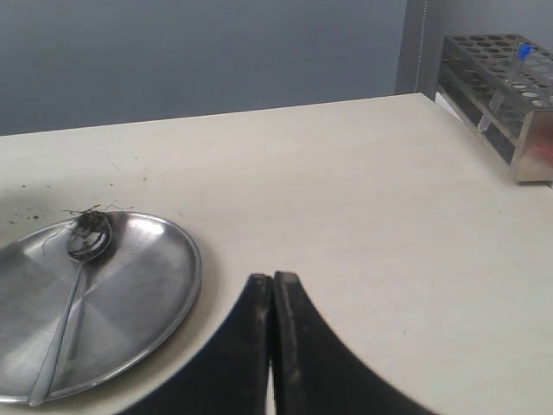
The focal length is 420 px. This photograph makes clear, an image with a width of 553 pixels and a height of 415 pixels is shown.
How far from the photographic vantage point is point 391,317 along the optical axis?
0.34 metres

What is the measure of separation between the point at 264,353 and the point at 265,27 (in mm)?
913

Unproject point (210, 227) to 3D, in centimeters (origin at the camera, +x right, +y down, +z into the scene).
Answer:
(-6.8, 3.8, 44.4)

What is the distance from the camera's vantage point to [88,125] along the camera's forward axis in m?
0.94

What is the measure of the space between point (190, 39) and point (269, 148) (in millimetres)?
435

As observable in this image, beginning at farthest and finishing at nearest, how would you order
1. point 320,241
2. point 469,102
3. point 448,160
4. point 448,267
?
1. point 469,102
2. point 448,160
3. point 320,241
4. point 448,267

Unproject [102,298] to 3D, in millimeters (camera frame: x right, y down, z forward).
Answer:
(-147, 91, 364)

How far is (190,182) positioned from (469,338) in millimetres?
338

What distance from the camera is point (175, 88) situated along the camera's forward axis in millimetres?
935

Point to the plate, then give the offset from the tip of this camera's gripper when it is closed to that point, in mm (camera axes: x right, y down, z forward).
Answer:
(155,285), offset (-103, 50, 250)

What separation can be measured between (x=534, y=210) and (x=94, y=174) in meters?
0.51

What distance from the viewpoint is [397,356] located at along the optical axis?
1.026ft

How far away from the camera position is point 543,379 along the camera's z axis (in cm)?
29.5

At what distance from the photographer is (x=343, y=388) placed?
6.6cm

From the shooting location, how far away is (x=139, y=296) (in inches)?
14.30

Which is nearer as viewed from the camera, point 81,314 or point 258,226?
point 81,314

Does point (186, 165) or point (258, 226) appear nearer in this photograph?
point (258, 226)

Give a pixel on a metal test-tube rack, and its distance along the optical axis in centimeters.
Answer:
[505,87], 50.1 centimeters

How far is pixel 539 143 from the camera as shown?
1.511ft
